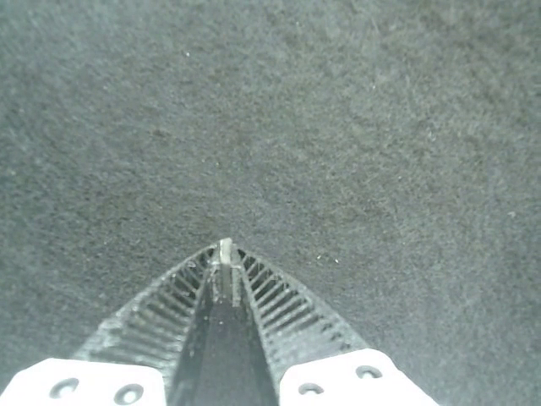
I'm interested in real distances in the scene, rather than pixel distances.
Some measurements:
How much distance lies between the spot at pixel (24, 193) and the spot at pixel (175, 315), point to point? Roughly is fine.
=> 7 centimeters
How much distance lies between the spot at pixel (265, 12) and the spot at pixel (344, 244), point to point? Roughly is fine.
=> 9 centimeters
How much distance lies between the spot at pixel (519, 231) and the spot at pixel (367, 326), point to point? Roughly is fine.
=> 6 centimeters
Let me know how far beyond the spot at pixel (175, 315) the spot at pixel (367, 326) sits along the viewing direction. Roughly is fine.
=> 4 centimeters
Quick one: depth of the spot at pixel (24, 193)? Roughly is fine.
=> 13 centimeters
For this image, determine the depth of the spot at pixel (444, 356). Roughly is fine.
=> 14 centimeters
